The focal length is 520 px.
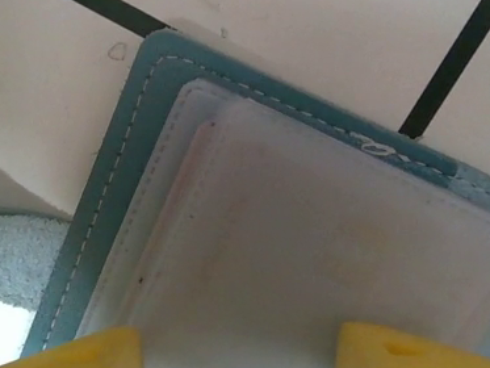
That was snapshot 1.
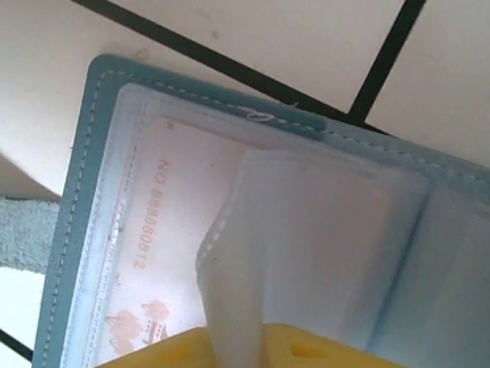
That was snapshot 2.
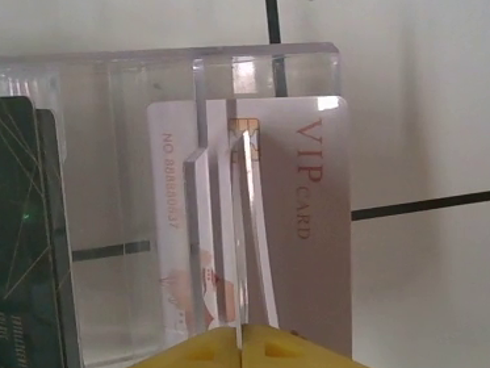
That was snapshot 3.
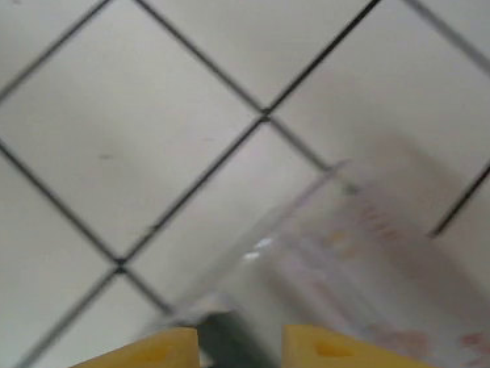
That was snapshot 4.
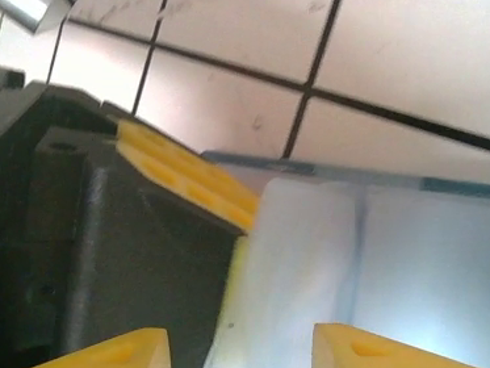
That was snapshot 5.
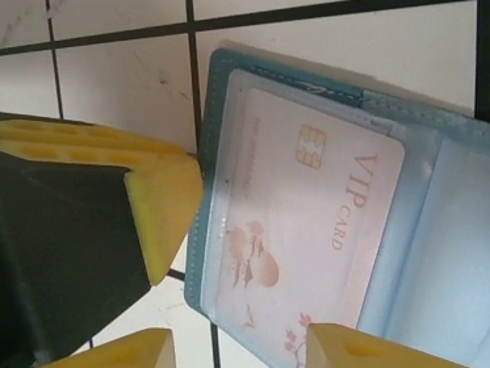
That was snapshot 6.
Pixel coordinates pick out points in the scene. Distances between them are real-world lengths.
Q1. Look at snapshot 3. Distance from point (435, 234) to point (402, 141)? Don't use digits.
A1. Thirty-nine millimetres

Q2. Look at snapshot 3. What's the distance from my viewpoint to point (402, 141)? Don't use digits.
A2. One hundred ninety-two millimetres

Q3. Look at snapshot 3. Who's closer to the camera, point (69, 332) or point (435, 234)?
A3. Point (69, 332)

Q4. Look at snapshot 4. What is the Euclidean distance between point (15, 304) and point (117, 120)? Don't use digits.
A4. Ninety-seven millimetres

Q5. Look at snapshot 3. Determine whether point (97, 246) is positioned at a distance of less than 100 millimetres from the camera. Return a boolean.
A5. False

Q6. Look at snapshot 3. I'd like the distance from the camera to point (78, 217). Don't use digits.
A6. One hundred eighty millimetres

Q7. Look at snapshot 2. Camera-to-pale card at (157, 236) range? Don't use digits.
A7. One hundred twenty-nine millimetres

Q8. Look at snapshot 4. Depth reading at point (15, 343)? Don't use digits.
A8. Two hundred thirty-two millimetres

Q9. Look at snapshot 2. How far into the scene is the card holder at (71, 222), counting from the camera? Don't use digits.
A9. One hundred thirty-seven millimetres

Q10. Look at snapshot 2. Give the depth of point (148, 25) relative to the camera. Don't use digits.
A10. One hundred twenty-one millimetres

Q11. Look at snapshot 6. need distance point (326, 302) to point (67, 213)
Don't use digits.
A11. Eighty-six millimetres

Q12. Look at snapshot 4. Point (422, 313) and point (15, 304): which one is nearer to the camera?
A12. Point (422, 313)

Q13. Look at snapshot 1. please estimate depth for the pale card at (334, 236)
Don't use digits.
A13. Ninety-two millimetres

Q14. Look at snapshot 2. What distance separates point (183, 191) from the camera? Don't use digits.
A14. One hundred twenty-four millimetres

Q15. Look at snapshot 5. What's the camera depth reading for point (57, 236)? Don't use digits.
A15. One hundred nine millimetres

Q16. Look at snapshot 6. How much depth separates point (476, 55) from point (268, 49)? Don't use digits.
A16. Forty millimetres

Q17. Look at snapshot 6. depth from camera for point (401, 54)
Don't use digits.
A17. One hundred thirty-five millimetres

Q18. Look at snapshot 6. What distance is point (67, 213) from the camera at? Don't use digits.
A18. One hundred twenty-six millimetres

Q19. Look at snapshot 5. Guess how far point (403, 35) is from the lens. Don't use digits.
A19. One hundred sixty-two millimetres

